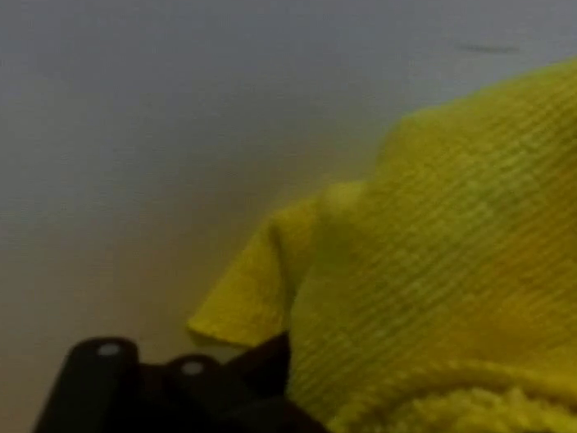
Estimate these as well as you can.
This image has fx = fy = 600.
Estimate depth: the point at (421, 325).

Around 11 centimetres.

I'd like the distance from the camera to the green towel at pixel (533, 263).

Around 11 centimetres.

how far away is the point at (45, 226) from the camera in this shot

Around 16 centimetres.

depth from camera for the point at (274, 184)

Around 15 centimetres.

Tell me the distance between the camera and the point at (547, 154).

Around 11 centimetres.

